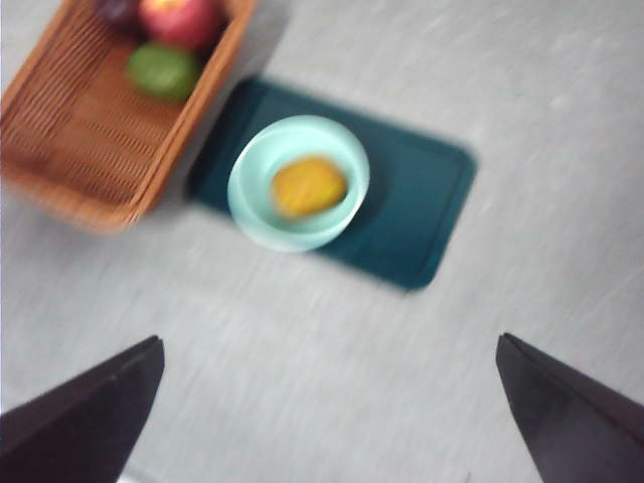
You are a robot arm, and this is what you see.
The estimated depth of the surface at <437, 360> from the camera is forty-one centimetres.
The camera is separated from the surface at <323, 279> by forty-four centimetres.
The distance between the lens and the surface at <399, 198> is forty-five centimetres.
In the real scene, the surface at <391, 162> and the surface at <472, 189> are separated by eight centimetres, point to point.
